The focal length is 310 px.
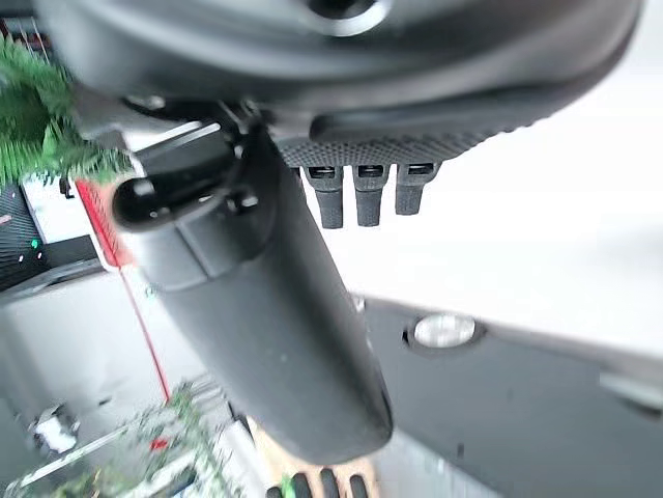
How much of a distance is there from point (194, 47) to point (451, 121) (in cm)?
4.6

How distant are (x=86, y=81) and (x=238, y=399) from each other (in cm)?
7.4

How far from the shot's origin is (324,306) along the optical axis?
0.237 feet

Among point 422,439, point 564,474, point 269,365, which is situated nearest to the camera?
point 269,365

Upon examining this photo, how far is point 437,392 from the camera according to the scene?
0.608 metres

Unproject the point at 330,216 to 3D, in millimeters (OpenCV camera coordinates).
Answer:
(2, -25, 172)

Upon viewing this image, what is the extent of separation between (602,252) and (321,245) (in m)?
0.728

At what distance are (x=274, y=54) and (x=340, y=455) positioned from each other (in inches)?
3.91

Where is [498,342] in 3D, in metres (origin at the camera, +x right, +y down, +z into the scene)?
(0.386, 0.182, 0.694)

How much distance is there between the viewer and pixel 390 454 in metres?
0.586

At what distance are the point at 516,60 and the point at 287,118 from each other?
40 millimetres

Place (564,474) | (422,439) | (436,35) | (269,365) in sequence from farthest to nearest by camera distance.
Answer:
1. (422,439)
2. (564,474)
3. (269,365)
4. (436,35)

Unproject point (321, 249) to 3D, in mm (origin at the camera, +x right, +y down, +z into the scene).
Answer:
(-1, -3, 74)

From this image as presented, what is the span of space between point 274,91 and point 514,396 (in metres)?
0.655

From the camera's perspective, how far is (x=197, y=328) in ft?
0.214

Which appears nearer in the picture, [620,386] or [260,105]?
[260,105]

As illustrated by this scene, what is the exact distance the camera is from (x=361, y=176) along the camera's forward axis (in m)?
0.145

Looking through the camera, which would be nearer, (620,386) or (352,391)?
(352,391)

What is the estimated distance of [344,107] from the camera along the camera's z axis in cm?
5.7

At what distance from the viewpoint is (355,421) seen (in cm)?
8.6

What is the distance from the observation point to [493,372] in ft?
2.012

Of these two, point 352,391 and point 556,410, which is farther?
point 556,410

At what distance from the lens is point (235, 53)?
0.048 metres
